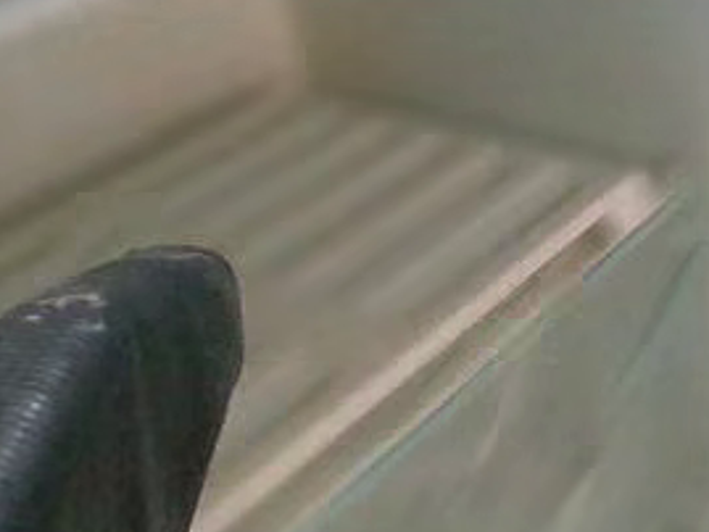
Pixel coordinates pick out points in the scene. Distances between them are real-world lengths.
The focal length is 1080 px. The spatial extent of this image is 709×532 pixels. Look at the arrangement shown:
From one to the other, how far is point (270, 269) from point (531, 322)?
110mm

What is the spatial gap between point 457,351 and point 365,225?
0.312ft

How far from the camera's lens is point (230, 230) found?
482 mm

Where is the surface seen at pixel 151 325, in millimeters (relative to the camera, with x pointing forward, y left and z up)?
(82, 15, -4)

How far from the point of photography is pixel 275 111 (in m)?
0.582

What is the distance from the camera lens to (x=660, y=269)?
463 mm

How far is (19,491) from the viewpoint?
64mm

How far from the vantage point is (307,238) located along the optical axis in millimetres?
461

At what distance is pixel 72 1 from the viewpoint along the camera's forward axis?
10.57 inches

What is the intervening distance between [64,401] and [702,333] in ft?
1.602

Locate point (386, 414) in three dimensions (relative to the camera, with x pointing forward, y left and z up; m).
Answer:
(0.370, -0.011, -0.051)

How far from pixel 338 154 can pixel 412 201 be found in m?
0.068

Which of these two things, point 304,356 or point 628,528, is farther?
point 628,528

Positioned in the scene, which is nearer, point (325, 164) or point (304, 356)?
point (304, 356)

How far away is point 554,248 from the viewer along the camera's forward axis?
1.386 ft

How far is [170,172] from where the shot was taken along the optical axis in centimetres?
54.8

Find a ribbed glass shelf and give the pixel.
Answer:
[314, 288]
